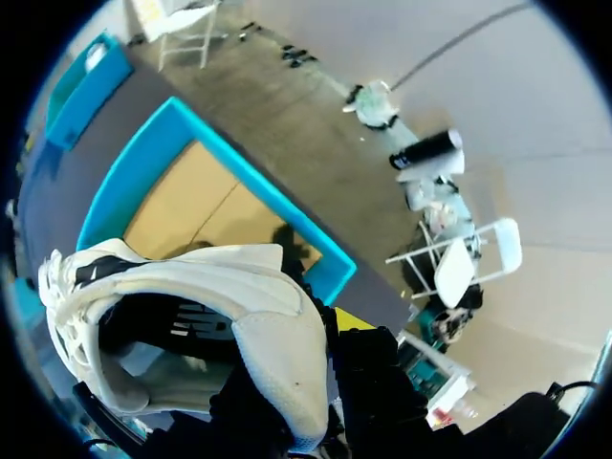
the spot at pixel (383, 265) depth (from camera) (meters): 1.34
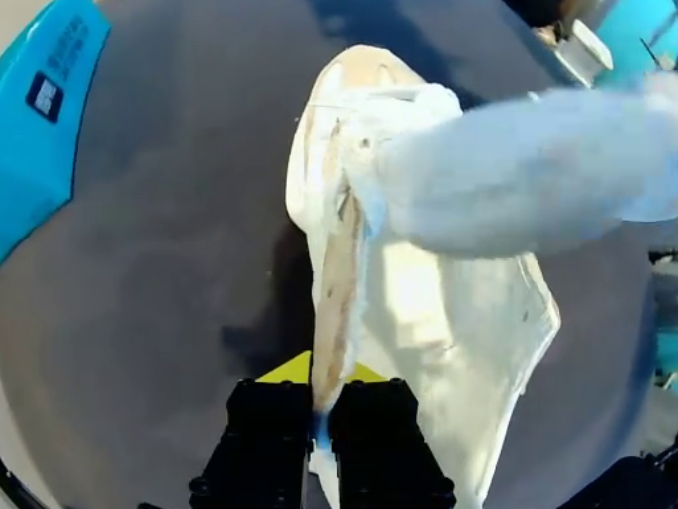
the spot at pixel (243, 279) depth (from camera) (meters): 0.18
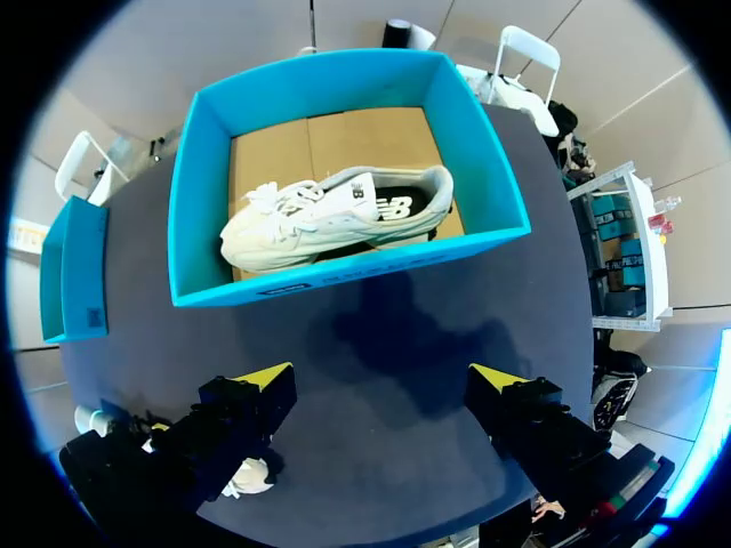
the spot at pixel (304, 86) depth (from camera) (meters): 0.26
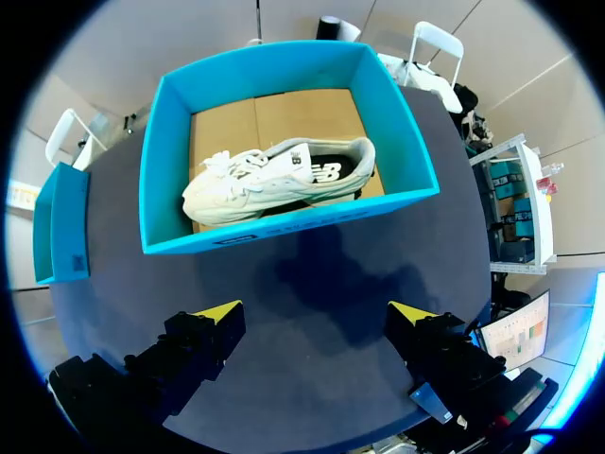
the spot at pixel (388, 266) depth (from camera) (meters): 0.35
